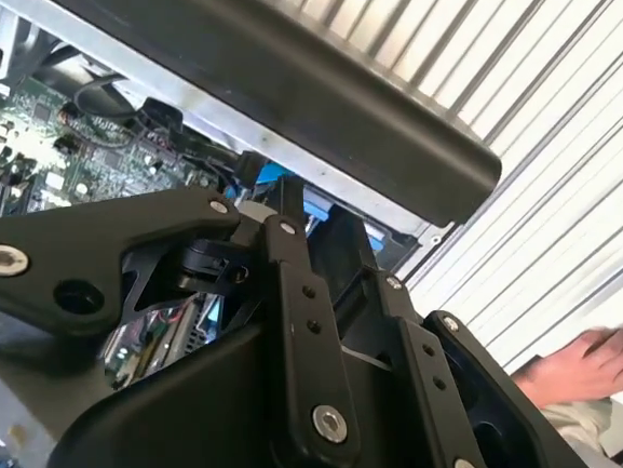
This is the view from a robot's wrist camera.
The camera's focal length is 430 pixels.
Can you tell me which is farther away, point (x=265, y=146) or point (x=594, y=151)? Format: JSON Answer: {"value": "point (x=594, y=151)"}
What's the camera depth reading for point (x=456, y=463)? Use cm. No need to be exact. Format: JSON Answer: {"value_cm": 7}
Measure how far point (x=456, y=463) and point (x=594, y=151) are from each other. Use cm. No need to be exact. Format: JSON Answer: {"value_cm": 36}
